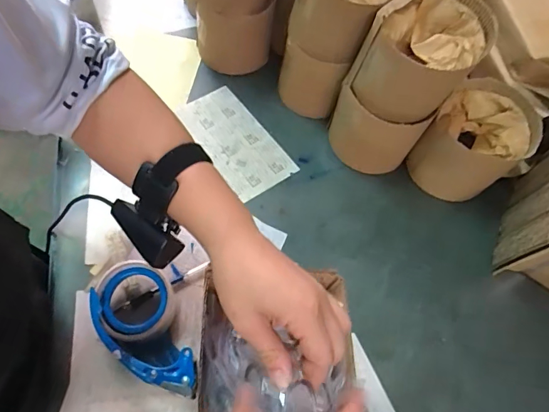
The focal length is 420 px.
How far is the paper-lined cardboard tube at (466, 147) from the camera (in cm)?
56.1
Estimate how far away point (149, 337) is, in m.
0.436
